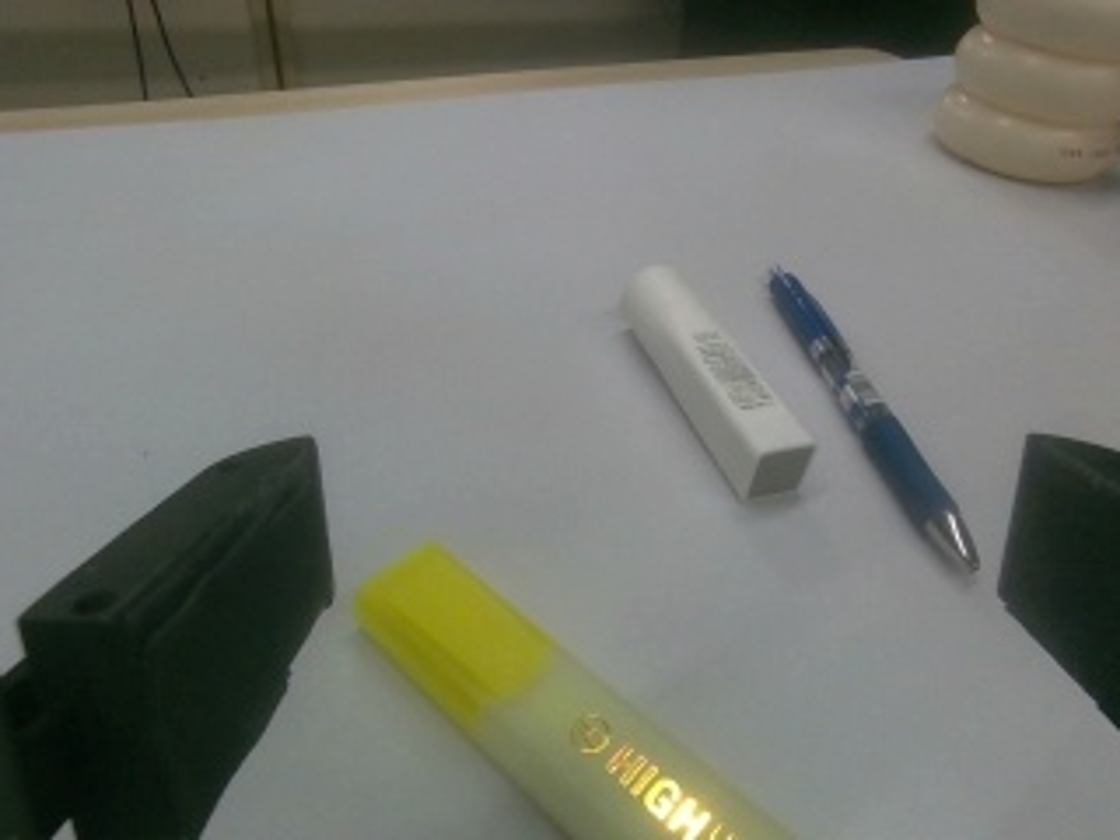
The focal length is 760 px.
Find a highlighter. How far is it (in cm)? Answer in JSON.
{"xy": [551, 719], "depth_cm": 13.9}
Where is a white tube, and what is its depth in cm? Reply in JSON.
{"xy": [722, 383], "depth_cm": 21.4}
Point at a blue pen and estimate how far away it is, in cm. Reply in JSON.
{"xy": [869, 411], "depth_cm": 22.8}
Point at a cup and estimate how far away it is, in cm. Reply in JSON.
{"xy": [1055, 85], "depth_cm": 38.3}
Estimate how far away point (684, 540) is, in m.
0.19
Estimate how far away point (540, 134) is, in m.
0.40
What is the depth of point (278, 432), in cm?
20.9
